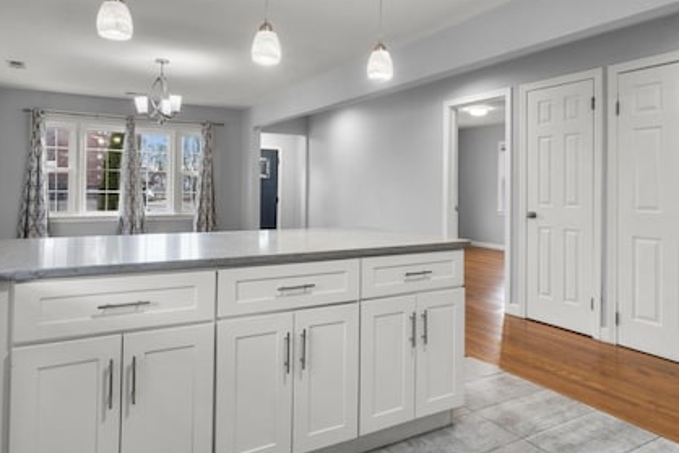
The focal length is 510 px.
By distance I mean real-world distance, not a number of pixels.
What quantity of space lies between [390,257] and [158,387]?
103 cm

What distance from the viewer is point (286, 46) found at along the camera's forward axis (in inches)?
183

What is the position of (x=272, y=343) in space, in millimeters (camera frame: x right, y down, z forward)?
(-251, 429, 1962)

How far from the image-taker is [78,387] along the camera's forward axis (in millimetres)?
1641

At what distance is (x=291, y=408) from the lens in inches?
79.7

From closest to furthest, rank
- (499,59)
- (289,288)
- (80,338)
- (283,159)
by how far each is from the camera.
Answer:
(80,338) → (289,288) → (499,59) → (283,159)

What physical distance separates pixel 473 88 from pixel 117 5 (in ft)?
12.1

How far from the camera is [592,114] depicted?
12.5ft

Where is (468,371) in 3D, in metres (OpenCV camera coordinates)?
(0.80, 0.89, 3.28)

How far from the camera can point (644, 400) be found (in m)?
2.85

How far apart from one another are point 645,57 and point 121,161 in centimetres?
683

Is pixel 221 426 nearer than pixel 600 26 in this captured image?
Yes

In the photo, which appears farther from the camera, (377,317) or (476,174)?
(476,174)

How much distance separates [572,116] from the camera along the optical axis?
396 centimetres

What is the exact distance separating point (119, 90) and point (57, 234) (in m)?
2.22

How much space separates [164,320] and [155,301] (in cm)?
7

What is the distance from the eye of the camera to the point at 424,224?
575 centimetres

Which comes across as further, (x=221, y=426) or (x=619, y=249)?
(x=619, y=249)

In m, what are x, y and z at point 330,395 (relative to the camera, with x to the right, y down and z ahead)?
(-0.04, 0.66, 2.11)

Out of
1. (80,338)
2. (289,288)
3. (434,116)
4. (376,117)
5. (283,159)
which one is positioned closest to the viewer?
(80,338)

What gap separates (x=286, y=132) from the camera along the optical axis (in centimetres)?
841

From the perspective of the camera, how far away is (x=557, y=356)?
3.56 metres

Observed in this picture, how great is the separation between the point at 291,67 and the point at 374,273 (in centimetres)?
389
